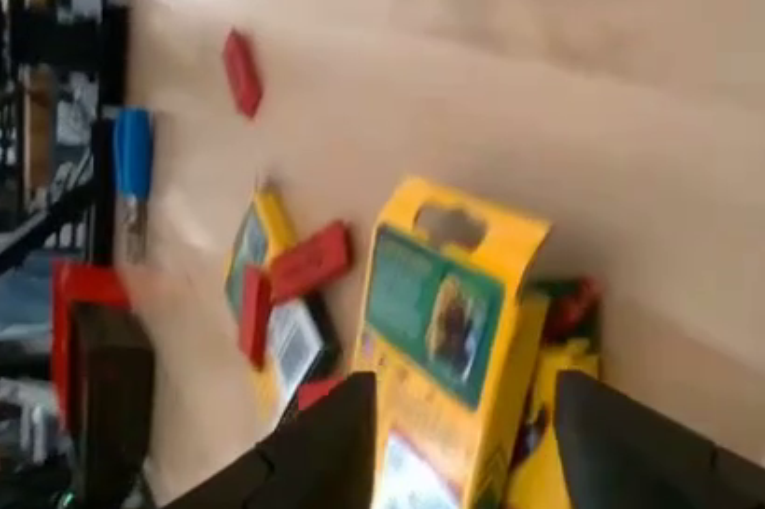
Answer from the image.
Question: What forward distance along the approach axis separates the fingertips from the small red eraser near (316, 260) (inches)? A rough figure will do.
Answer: 6 inches.

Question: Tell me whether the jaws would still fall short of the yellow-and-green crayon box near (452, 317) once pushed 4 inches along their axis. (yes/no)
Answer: No.

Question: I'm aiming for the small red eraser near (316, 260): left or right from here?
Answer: Left.

